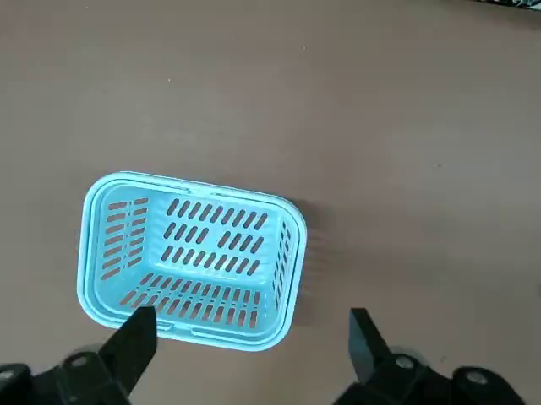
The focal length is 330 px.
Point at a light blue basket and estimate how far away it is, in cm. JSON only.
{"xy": [207, 253], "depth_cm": 65.1}
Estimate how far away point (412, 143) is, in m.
0.62
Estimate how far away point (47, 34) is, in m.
0.61
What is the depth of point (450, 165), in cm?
61.9
